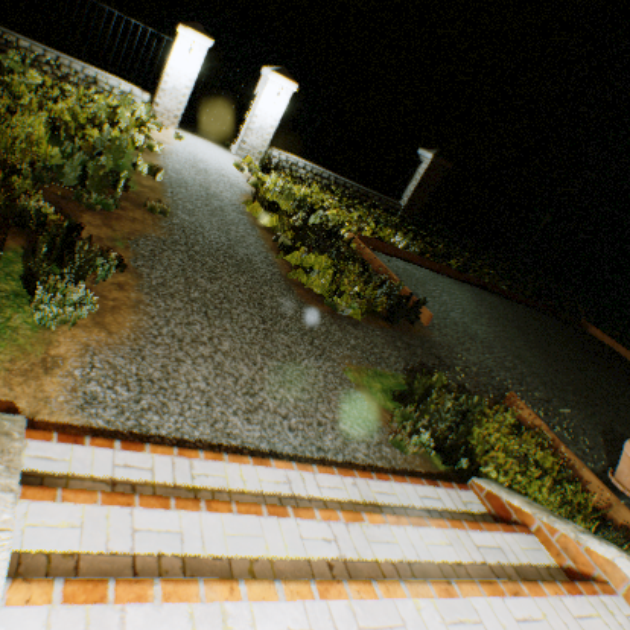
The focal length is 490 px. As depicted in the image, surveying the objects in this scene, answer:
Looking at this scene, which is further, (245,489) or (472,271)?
(472,271)

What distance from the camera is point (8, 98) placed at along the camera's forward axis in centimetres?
630

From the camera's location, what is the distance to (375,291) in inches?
286

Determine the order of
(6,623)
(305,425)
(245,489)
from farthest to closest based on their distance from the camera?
(305,425) > (245,489) > (6,623)

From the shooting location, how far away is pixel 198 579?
72.7 inches

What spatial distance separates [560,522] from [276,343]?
262cm

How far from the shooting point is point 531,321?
10879 mm

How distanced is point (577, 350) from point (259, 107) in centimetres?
923

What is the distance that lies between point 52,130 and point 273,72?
6.35 meters

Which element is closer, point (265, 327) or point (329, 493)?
point (329, 493)

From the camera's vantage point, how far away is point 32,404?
284cm

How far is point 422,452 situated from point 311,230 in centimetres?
451

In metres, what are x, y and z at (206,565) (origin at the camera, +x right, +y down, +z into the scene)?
(-0.46, 1.03, 2.13)

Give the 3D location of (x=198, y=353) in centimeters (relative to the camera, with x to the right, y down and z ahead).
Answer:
(-97, 30, 402)

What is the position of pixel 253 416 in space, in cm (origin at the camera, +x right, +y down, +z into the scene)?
(-47, 74, 375)

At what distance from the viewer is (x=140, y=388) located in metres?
3.37

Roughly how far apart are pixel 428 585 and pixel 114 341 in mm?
2573

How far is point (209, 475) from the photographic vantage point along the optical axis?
110 inches

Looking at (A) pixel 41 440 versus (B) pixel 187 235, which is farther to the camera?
(B) pixel 187 235

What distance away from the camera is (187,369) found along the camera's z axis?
3800mm

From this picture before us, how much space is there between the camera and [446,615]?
2.31 m

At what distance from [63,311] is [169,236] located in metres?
2.51

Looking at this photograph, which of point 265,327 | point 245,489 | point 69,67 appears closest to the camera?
point 245,489
